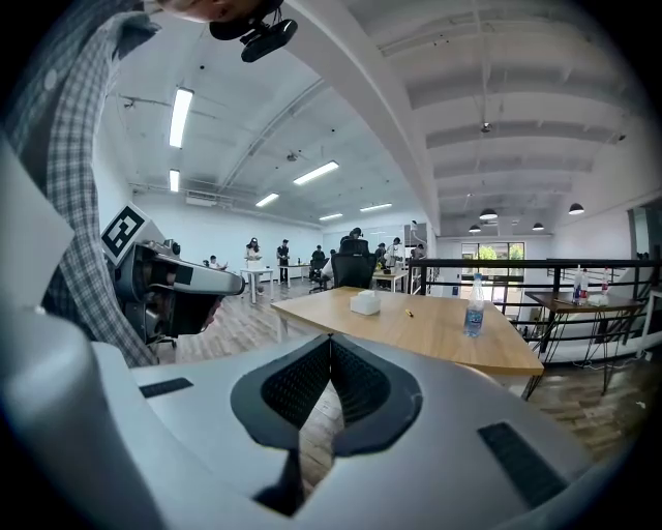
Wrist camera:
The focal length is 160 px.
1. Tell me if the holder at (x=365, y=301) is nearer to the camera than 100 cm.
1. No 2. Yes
2
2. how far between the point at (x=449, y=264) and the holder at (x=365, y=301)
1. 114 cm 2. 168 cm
1
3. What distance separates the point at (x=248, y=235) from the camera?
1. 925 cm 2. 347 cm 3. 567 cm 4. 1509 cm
3
